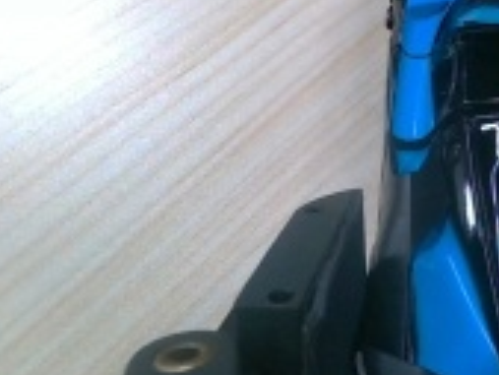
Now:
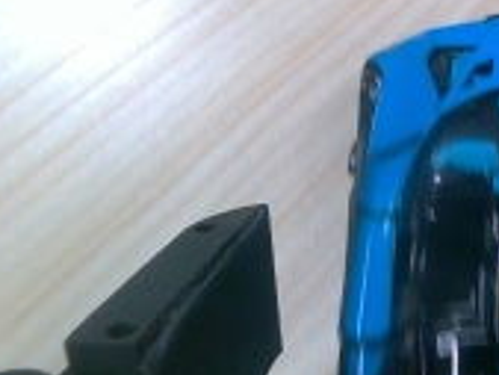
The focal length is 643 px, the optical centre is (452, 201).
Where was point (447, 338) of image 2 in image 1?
[489, 120]
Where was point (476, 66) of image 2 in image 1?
out of view
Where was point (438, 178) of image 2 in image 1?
[467, 25]
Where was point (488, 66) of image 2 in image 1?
out of view
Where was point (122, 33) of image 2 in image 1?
out of view
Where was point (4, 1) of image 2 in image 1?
out of view
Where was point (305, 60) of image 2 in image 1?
out of view
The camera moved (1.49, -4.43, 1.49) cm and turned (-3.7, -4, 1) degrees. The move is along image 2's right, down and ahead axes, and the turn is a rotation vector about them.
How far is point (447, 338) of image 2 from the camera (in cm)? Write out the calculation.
Match in image 1: (489, 120)
Lens distortion: small
With the camera's turn undone = (489, 120) rotated by (3.7, 4, -1) degrees = (533, 76)
Shift in y = 76 - 338 = -262 px
Pixels from centre = 76 - 201 = -125 px
Depth = (focal length * move down - pixels from centre * move ahead) / shift = (643 * (-4.43) - (-125) * 1.49) / (-262) = (-2848.49 - (-186.25)) / (-262) = -2662.24 / (-262) = 10.2 cm
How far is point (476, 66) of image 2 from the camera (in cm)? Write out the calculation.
Match in image 1: out of view, so can't triangulate
Estimated depth ~ 14.5 cm
